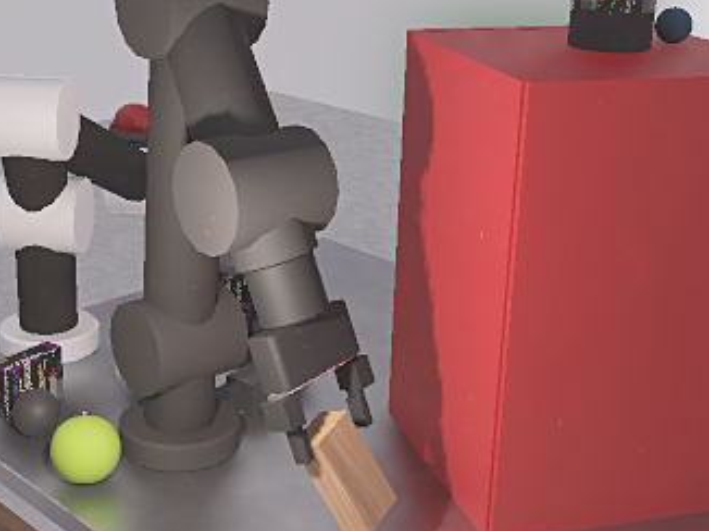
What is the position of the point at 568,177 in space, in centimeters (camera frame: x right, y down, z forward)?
(20.1, -8.3, 113.6)

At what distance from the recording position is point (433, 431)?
54.15 inches

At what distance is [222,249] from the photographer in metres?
1.103

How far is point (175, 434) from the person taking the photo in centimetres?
137.1

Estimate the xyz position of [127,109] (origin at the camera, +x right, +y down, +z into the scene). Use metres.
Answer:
(-0.396, -0.271, 2.067)

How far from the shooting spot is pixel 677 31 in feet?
4.269

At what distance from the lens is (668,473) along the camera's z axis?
51.10 inches

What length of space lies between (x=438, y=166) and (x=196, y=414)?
395 mm

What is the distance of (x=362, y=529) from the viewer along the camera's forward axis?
1181 millimetres

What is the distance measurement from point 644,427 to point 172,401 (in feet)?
1.692

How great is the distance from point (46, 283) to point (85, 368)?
12.6 cm

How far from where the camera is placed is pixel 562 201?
1143 millimetres

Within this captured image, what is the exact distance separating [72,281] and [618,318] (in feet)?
2.518

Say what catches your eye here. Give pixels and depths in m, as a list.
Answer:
- ball [35,412]: 1.393 m

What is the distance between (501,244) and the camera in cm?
116.5
